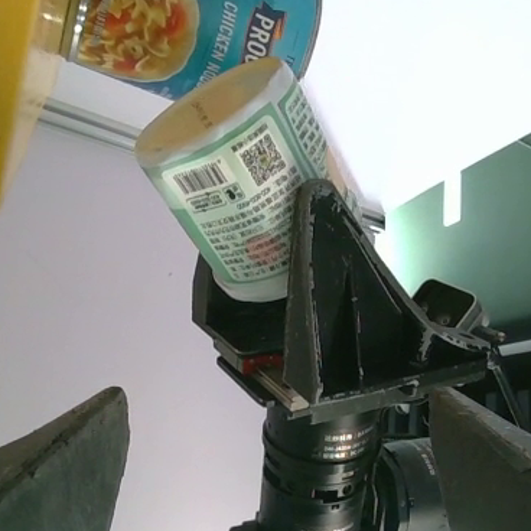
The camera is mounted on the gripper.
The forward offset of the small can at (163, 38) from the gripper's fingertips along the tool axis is 19cm.
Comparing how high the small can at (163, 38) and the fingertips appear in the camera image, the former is higher.
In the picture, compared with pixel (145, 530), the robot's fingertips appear higher.
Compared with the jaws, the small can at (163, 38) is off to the left.
